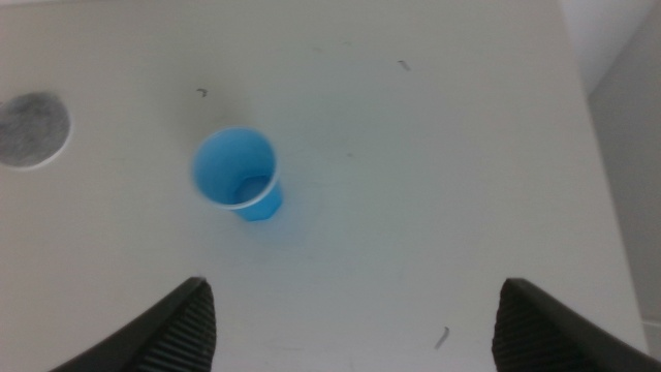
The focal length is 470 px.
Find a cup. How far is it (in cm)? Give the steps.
Pixel: (234, 161)
Edges: (230, 128), (240, 216)
Apparent size = sqrt((240 - 230)**2 + (216 - 128)**2) = 89 px
True size ~ 7.4 cm
Depth = focal length * true size / apparent size = 470 * 7.4 / 89 = 39.1 cm
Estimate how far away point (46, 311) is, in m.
0.418
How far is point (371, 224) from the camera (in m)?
0.419
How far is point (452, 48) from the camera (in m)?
0.482
